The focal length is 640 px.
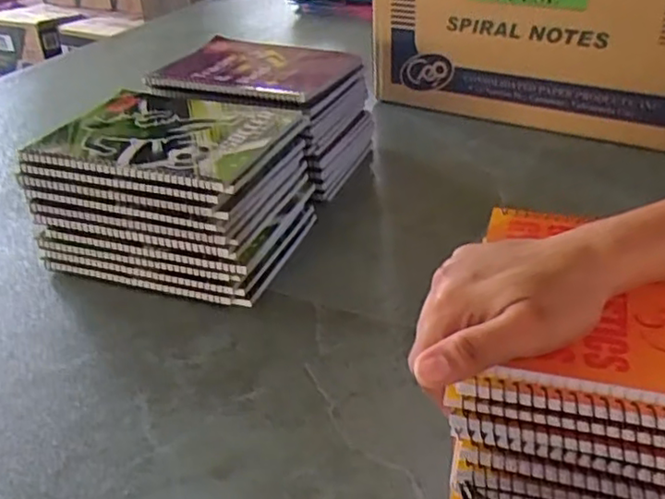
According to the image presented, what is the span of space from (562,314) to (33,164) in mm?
447

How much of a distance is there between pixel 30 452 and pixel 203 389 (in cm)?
11.6

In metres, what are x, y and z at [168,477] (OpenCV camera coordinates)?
(-0.101, 0.140, 0.396)

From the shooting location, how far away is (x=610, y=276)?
300 mm

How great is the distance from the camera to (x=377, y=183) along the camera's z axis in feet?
2.332

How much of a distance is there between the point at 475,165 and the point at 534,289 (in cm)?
47.5

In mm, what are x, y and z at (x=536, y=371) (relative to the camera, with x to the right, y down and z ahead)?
(93, 56, 293)

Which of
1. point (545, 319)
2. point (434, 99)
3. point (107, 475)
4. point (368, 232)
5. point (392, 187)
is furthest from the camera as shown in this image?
point (434, 99)

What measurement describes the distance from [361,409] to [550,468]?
153mm

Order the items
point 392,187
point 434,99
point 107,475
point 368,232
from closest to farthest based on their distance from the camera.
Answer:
point 107,475 → point 368,232 → point 392,187 → point 434,99

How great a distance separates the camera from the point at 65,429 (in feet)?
1.424

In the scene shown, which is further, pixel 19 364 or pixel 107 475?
pixel 19 364

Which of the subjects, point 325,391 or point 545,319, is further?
point 325,391

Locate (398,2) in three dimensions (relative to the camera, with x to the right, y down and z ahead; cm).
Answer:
(8.7, -32.6, 84.5)

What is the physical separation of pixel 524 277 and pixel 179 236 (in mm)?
306

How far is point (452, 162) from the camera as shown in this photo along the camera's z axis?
760 mm

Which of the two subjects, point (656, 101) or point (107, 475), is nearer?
point (107, 475)

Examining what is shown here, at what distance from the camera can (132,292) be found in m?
0.563

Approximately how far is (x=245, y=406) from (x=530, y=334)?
22.7cm

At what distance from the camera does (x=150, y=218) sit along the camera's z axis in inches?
20.49

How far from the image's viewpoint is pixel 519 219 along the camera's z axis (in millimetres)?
403

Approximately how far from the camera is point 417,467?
38.9cm

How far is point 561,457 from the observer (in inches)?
11.87
